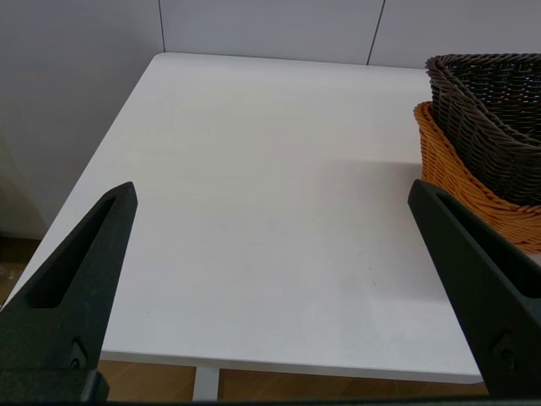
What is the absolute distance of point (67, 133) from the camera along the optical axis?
0.833 meters

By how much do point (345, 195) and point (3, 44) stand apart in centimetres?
73.2

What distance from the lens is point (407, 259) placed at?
37.4 centimetres

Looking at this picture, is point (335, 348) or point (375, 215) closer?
point (335, 348)

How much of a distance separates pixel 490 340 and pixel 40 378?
0.294ft

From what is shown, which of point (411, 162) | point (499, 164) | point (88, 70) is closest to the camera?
point (499, 164)

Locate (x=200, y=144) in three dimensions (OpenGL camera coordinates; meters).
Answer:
(-0.095, 0.079, -0.488)

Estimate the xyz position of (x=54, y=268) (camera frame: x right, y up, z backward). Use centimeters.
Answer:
(-4.9, -1.5, -8.0)

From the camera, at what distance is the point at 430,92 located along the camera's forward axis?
684 millimetres

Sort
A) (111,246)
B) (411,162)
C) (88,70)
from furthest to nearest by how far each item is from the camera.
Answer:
(88,70)
(411,162)
(111,246)

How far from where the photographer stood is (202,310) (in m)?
0.307

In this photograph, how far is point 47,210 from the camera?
1011mm

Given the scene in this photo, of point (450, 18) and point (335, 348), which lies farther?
point (450, 18)

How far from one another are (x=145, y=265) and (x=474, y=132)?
326mm

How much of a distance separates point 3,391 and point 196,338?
249 mm

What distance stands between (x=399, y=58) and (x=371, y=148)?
1.097ft

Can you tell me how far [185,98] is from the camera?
1.885 feet

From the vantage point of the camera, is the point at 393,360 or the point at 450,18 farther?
the point at 450,18

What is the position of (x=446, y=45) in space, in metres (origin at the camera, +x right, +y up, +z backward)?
(0.345, 0.310, -0.736)

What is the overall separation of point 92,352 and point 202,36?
0.724 m

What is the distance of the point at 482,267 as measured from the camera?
86 millimetres

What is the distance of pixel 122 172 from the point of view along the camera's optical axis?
428mm

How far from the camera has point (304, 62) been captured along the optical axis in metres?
0.732
